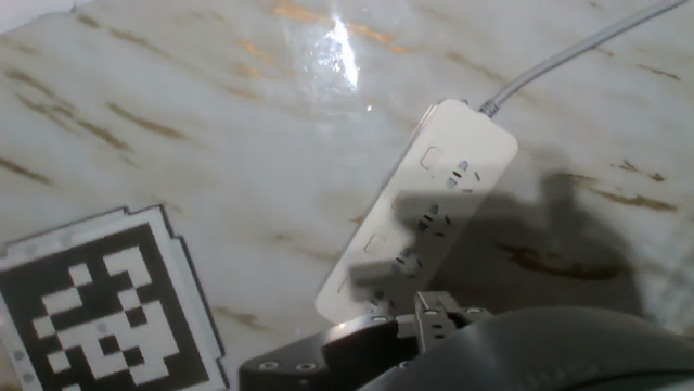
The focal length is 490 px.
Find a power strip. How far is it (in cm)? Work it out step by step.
Position in the image: (461, 152)
Edges: (378, 198), (450, 247)
Apparent span = sqrt((450 - 378)^2 + (247 - 198)^2) = 87 px
Actual span: about 7.2 cm
Depth = focal length * actual span / apparent span = 490 * 7.2 / 87 = 40.6 cm
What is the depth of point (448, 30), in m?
0.404
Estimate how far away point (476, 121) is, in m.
0.390
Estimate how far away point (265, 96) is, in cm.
41.4
